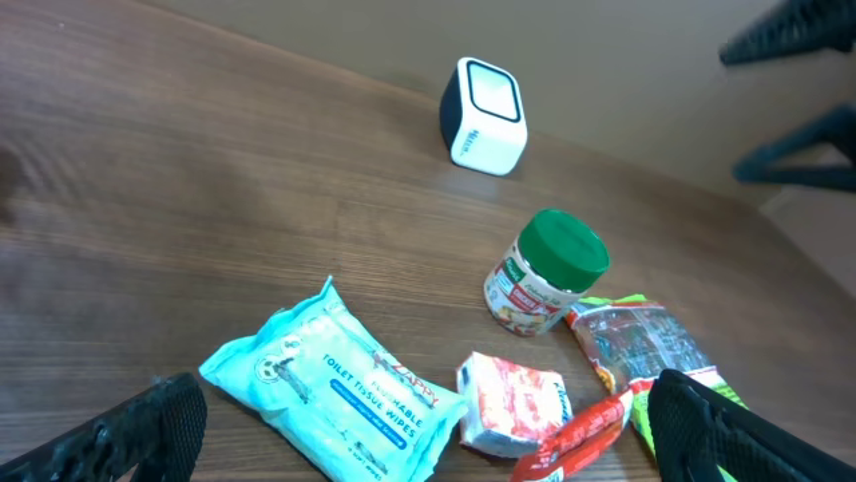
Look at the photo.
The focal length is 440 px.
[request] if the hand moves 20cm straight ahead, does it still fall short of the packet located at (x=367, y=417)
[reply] no
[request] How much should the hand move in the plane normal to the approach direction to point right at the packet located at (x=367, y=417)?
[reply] left: 3.1cm, down: 10.2cm
